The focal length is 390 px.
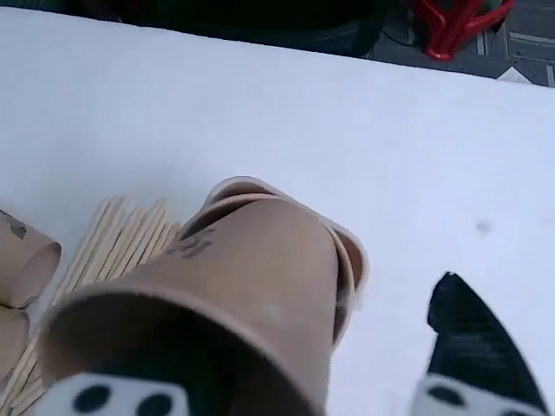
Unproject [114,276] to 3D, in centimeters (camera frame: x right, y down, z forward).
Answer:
(-12.5, 5.8, 31.3)

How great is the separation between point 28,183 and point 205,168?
14.8cm

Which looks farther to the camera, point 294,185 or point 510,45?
point 510,45

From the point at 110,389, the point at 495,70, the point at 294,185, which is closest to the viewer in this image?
the point at 110,389

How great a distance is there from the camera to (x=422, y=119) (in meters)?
0.37

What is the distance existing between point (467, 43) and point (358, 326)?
1220 millimetres

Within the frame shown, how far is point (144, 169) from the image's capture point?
1.114 ft

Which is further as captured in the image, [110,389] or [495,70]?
[495,70]

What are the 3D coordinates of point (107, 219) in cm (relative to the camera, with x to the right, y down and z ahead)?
(-13.6, 1.4, 32.6)

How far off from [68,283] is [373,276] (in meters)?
0.24

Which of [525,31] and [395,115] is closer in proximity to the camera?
[395,115]

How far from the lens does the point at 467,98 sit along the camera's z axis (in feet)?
1.23

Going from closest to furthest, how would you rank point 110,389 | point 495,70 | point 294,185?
point 110,389, point 294,185, point 495,70

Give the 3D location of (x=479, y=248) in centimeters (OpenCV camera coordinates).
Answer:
(17.4, 3.9, 33.4)

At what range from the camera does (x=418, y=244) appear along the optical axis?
332 millimetres

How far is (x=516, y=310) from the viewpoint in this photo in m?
0.32

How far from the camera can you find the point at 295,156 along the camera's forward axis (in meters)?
0.35

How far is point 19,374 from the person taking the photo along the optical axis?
0.936 feet

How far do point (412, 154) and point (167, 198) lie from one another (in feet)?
0.72

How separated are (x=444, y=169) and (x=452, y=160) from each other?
1.2cm

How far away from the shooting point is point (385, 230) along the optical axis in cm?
33.4

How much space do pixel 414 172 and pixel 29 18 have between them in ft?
1.28

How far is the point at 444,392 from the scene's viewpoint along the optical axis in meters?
0.08
